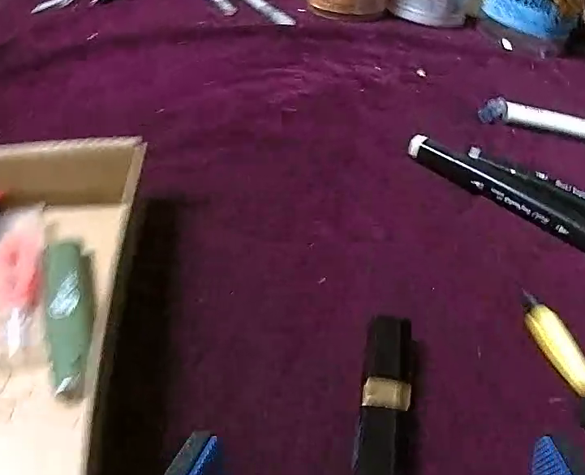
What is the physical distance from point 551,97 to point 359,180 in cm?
22.5

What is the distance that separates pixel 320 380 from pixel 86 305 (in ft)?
0.333

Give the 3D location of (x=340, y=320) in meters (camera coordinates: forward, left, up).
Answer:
(0.208, -0.020, -0.035)

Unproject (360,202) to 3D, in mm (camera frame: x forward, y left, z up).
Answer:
(262, -36, 19)

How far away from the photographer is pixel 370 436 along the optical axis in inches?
6.28

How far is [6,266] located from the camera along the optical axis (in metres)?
0.208

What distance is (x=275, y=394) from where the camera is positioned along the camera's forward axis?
0.182 metres

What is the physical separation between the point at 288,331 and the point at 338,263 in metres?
0.045

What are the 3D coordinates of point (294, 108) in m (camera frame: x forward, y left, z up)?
(0.327, 0.000, 0.087)

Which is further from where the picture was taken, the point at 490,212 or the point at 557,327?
the point at 490,212

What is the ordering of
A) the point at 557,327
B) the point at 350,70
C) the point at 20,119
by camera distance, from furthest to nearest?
1. the point at 350,70
2. the point at 20,119
3. the point at 557,327

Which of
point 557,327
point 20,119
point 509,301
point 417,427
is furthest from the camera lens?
point 20,119

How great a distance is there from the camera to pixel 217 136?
301 millimetres

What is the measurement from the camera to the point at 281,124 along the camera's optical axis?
31.2 cm

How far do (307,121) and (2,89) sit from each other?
0.862ft

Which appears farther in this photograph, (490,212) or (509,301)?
(490,212)

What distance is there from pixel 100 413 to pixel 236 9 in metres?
0.417

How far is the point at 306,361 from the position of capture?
0.193 metres

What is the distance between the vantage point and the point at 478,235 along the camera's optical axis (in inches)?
9.78

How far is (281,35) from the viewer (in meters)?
0.416

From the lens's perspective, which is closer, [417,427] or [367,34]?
[417,427]

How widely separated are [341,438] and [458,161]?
176 mm

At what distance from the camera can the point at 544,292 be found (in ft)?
0.727
